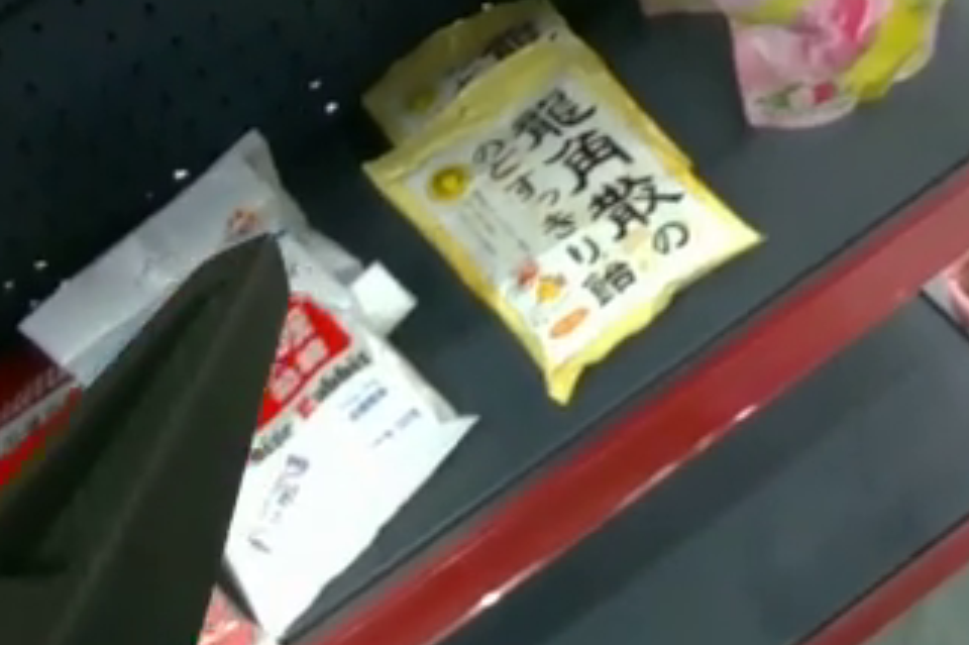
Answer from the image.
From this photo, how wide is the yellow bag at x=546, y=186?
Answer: ~13.3 centimeters
